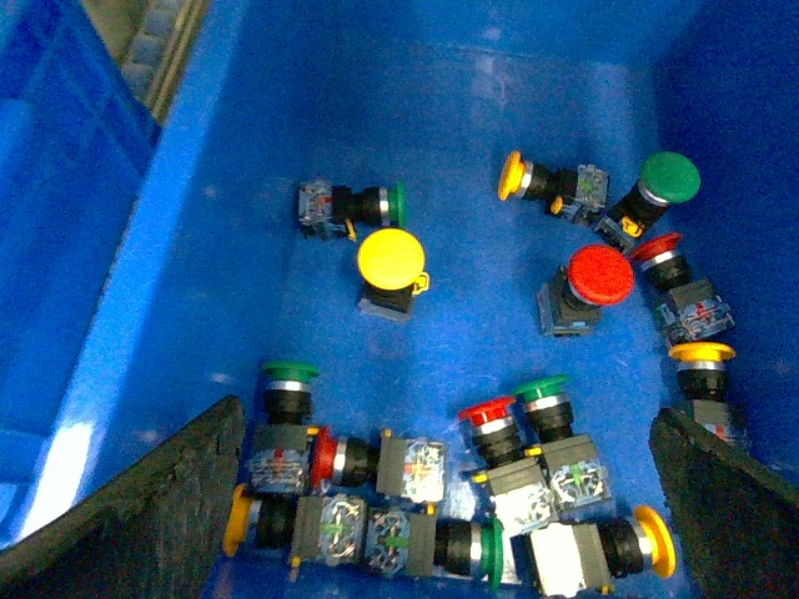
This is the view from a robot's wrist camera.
Would denying that the yellow button at (390, 255) is to the right of the red cap at (601, 273) be a mistake? Format: JSON
=> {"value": "no"}
Where should a robot be, left or right of the red cap at (601, 273), to pull it away from the side edge of the picture it's nearest? Format: JSON
=> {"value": "left"}
Sweeping across the image from its right edge, which of the yellow button at (390, 255) or the red button at (664, 243) would the gripper draw level with first? Format: JSON
=> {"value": "the red button"}
